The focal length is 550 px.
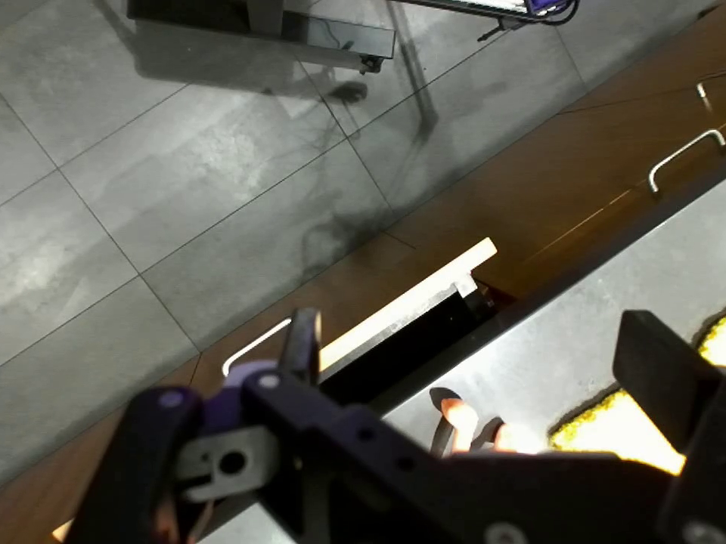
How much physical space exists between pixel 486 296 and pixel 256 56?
0.93 meters

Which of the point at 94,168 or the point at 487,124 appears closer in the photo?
the point at 94,168

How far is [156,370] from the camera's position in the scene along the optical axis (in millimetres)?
1358

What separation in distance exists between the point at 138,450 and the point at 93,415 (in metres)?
1.43

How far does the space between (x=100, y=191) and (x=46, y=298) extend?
27.9 centimetres

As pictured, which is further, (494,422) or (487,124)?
(487,124)

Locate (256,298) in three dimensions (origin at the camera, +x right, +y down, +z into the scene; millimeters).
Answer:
(-262, 66, 1372)

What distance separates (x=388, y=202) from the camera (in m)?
1.39

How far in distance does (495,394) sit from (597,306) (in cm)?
13.0

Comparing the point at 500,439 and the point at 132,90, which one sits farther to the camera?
the point at 132,90

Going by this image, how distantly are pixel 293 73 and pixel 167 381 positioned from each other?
771 mm

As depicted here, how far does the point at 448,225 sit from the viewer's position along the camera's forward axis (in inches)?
40.96

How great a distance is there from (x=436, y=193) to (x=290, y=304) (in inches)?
18.73

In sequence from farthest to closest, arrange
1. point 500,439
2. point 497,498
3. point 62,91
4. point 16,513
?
point 62,91
point 16,513
point 500,439
point 497,498

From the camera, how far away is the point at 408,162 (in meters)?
1.38

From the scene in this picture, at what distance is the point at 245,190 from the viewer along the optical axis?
1325 mm

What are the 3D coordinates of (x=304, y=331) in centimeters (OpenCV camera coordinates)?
(-1.5, 1.5, 14.0)

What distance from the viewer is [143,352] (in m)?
1.35

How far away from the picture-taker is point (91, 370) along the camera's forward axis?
4.375 feet

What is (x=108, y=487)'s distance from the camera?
0.09 metres

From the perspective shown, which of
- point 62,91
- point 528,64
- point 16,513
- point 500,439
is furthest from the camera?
point 528,64

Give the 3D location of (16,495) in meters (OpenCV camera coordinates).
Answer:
(-0.702, 0.453, 1.131)

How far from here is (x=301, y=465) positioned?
0.10 metres
